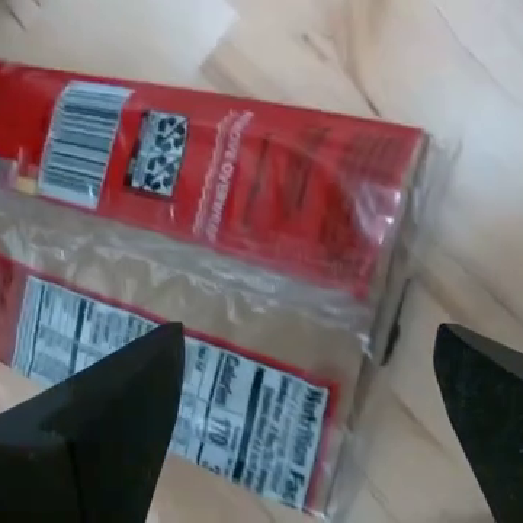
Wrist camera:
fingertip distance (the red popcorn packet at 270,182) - 41 millimetres.
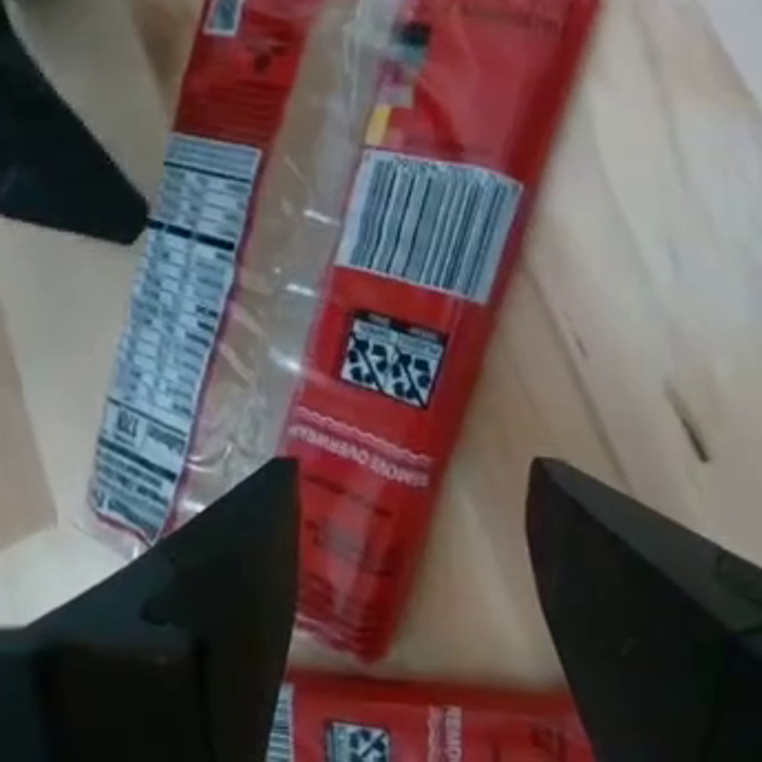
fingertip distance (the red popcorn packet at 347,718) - 86 millimetres.
